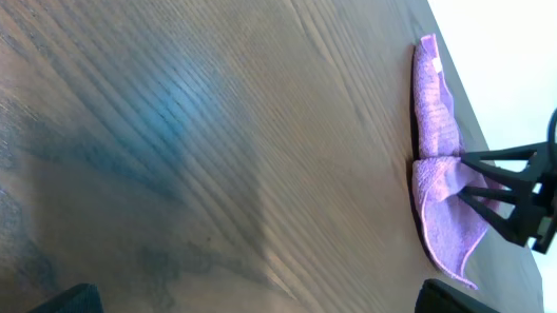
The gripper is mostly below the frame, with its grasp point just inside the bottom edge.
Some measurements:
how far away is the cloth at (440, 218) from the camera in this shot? 41.1 cm
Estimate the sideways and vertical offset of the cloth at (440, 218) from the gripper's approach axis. 22.6 cm right, then 15.3 cm down
